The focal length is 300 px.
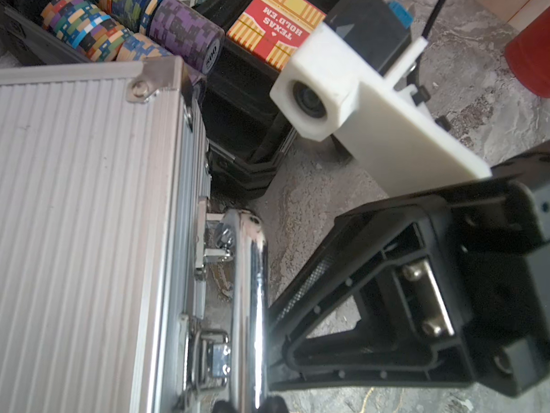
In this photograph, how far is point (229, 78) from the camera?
0.870 feet

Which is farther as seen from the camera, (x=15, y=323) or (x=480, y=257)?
(x=480, y=257)

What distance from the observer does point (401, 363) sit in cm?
11.4

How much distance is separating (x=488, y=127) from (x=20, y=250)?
1.479 ft

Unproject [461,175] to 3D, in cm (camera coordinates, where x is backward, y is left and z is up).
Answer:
(-12.1, -6.8, 1.0)

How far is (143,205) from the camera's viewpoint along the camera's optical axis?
9.7 cm

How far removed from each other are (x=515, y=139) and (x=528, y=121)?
47 millimetres

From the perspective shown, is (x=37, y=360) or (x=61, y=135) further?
(x=61, y=135)

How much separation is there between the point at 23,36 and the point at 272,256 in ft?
0.69

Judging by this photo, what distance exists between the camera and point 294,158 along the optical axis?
0.28 meters

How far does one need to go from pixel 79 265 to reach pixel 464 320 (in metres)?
0.13

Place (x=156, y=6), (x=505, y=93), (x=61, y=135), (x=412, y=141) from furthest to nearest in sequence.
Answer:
(x=505, y=93) → (x=156, y=6) → (x=412, y=141) → (x=61, y=135)

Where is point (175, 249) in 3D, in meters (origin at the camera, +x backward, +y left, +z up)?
(-0.099, 0.033, -0.014)

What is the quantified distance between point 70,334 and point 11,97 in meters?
0.08

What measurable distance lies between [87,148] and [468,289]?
0.14m

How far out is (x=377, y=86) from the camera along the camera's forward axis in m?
0.12

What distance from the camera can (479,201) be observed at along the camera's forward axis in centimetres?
11.1

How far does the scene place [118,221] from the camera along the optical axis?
0.10 m

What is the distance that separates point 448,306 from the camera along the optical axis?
0.367 ft

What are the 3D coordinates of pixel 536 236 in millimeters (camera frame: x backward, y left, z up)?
(-99, -79, -9)

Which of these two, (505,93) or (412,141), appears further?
(505,93)

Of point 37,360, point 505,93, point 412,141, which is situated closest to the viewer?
point 37,360

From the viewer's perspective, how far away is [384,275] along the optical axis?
0.12 m
